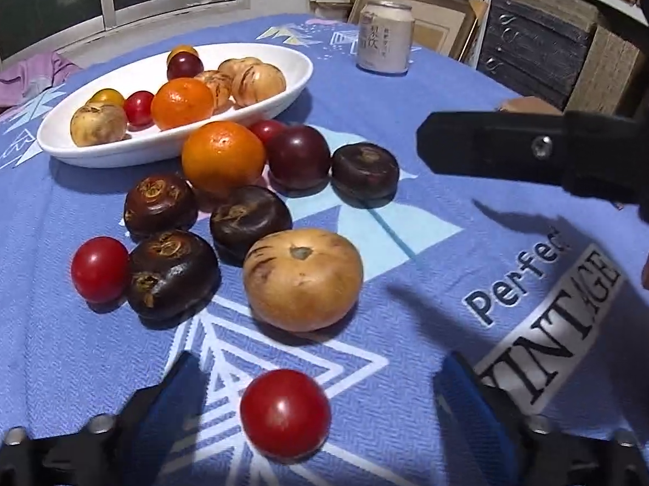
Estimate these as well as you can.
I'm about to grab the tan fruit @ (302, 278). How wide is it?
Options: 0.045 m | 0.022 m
0.045 m
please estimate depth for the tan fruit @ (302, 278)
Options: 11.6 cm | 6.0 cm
11.6 cm
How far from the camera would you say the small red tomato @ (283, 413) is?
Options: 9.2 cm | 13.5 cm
9.2 cm
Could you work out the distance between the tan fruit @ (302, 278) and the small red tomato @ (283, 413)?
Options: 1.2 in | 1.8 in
1.8 in
